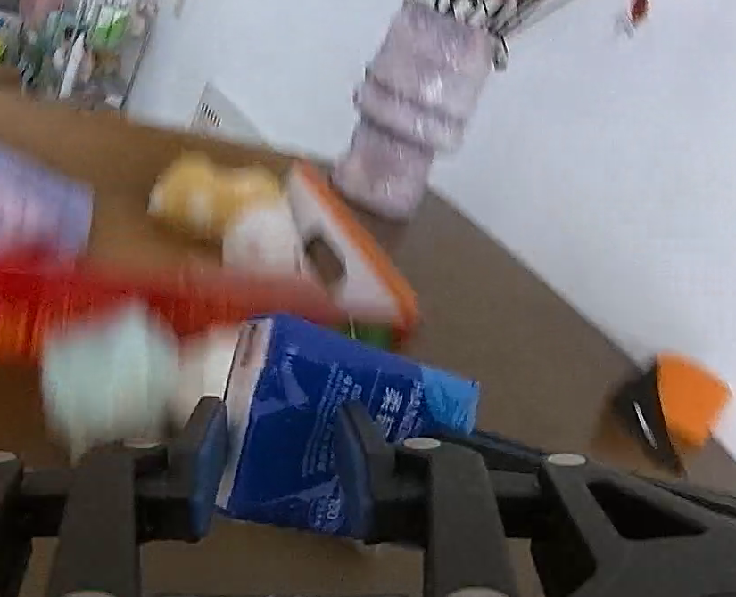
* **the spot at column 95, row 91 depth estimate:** 2.02 m
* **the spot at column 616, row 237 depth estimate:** 0.77 m
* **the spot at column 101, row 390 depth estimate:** 0.26 m
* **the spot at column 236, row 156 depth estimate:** 0.54 m
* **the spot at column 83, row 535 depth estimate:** 0.07 m
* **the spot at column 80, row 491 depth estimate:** 0.08 m
